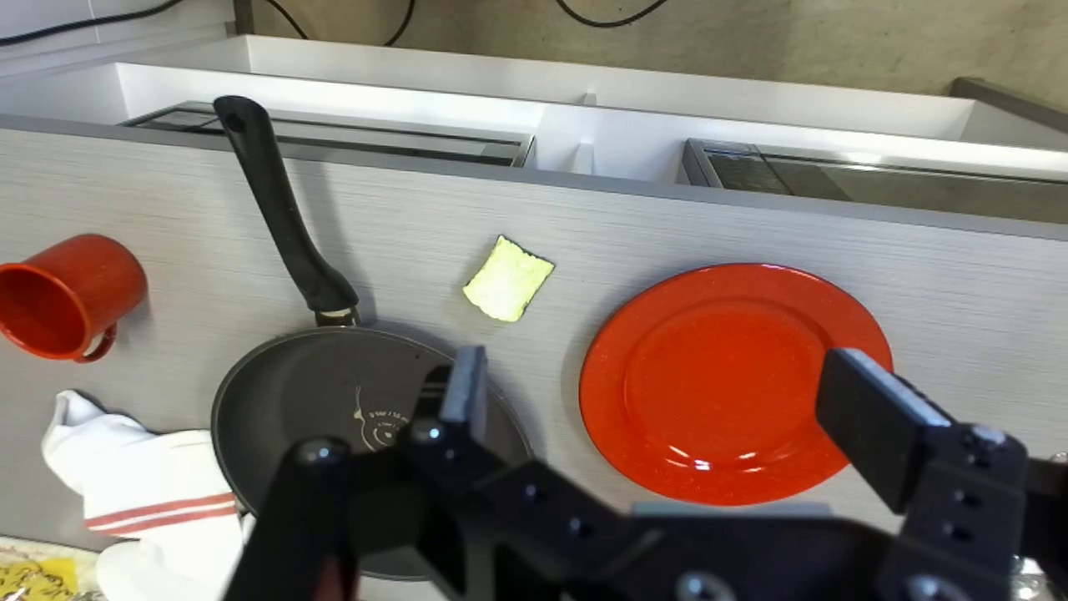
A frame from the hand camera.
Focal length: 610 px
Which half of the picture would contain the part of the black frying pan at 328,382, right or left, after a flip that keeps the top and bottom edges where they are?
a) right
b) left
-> a
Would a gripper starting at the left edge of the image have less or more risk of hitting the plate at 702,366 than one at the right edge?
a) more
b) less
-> b
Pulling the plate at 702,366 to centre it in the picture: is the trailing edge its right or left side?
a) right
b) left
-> a
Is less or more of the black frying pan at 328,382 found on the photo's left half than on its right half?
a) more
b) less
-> a
